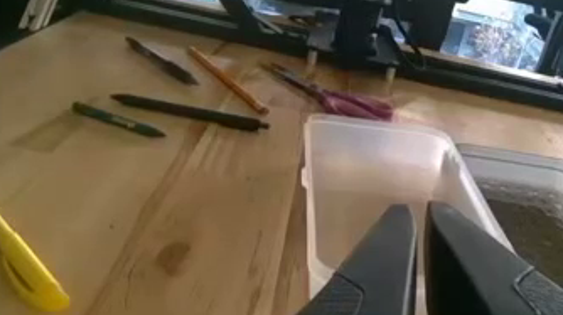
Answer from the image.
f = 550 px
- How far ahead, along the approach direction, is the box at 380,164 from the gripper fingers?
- About 0.368 meters.
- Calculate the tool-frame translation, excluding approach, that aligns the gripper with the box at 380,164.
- Right by 0.010 meters / down by 0.149 meters.
